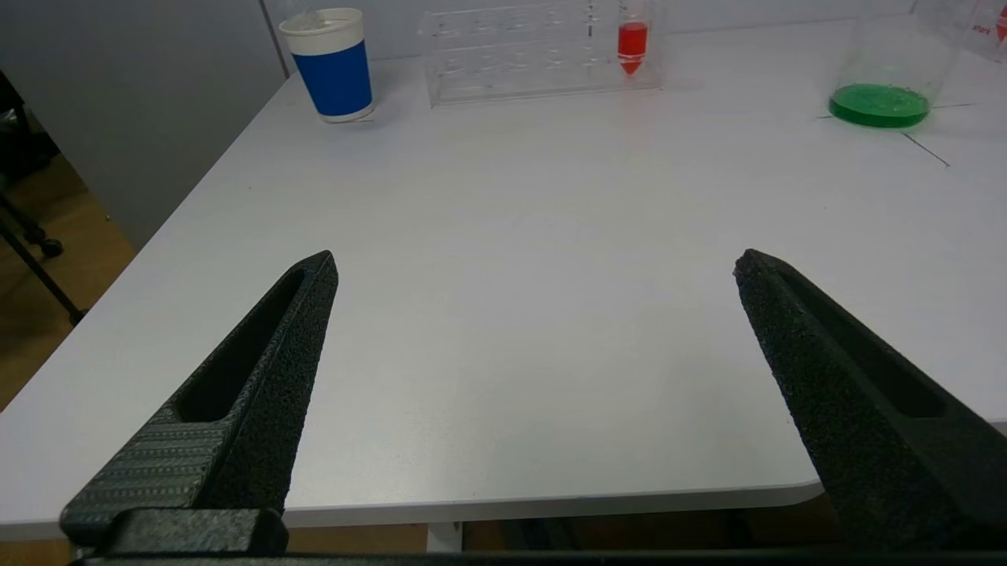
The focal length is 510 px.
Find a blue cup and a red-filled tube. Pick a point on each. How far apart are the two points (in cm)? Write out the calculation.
Blue cup: pixel (333, 66), depth: about 48.8 cm
Red-filled tube: pixel (632, 42), depth: about 50.3 cm
Offset in the image plane: about 29.4 cm
Depth offset = 50.3 - 48.8 = 1.5 cm
Total distance = sqrt(offset in the image plane^2 + depth offset^2) = sqrt(29.4^2 + 1.5^2) = 29.4 cm
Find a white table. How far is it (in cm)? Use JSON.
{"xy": [504, 260], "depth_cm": 33.6}
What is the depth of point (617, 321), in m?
0.286
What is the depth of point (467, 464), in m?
0.228
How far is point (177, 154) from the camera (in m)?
0.843
